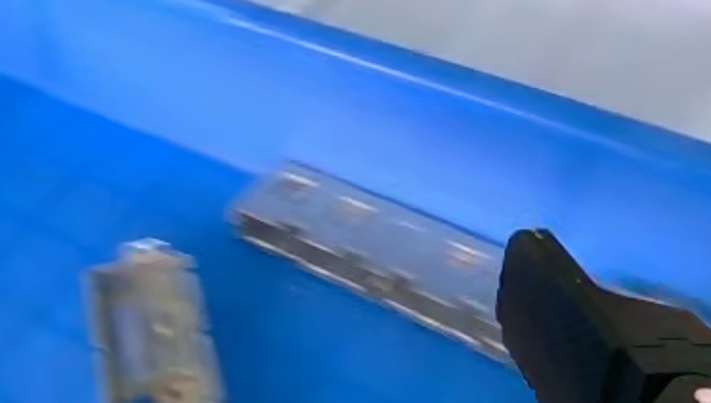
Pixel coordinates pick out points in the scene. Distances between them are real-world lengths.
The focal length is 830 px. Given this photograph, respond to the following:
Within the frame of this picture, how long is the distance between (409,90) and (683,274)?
0.345 ft

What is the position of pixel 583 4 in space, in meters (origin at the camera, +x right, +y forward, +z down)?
(0.111, 0.450, -0.099)

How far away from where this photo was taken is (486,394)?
0.292 metres

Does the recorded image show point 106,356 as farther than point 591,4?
No

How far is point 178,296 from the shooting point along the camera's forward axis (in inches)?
11.51

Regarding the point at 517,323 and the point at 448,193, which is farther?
the point at 448,193

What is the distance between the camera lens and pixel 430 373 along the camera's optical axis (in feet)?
0.974

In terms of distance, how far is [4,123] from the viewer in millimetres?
381

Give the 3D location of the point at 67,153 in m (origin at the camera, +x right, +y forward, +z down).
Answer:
(-0.133, 0.370, -0.022)

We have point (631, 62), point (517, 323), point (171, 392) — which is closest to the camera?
point (517, 323)

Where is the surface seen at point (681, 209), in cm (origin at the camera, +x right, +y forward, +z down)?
(9.6, 27.6, 0.3)

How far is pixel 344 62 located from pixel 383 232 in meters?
0.065

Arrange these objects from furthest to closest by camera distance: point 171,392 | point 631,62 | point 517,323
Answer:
1. point 631,62
2. point 171,392
3. point 517,323

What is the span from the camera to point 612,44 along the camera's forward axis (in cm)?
42.9

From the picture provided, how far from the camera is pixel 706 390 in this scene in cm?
11.5

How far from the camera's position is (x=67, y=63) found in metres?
0.379

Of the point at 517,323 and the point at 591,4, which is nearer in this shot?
the point at 517,323

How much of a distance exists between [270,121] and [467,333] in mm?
114

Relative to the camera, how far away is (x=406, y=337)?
0.306 m

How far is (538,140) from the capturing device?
28.5 cm

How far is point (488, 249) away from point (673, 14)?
0.198m

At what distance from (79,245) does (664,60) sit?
0.919 ft

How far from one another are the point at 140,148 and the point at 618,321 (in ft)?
0.920
